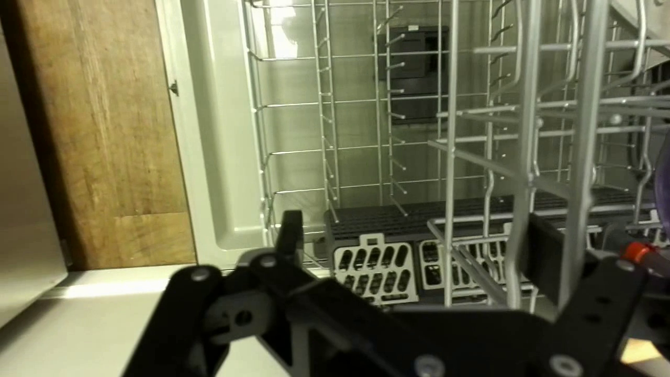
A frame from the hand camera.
Q: What distance is there between the spot at (239, 209) and the spot at (127, 110)? Give it in cm. Format: JSON
A: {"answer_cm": 34.2}
Q: What's the z-distance of the spot at (57, 292) from the camera? Give it in cm. Format: JSON
A: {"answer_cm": 75.0}
Q: Which is farther from the spot the photo was taken from, the spot at (602, 272) or the spot at (432, 155)? Format: JSON
A: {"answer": "spot at (432, 155)"}
Q: Is the spot at (239, 209) located more distant from the camera compared to the spot at (74, 115)? Format: JSON
A: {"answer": false}
